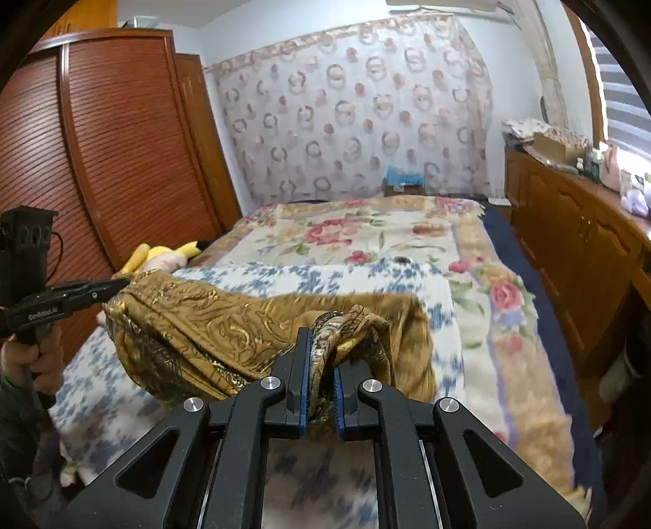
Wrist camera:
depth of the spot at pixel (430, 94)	1.39 meters
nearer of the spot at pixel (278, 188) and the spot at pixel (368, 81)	the spot at pixel (368, 81)
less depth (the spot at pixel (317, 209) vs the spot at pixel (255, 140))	the spot at pixel (317, 209)
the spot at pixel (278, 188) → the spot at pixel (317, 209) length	0.96 meters
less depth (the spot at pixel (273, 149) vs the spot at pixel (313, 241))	the spot at pixel (313, 241)
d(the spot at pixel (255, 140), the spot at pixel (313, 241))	1.46 meters
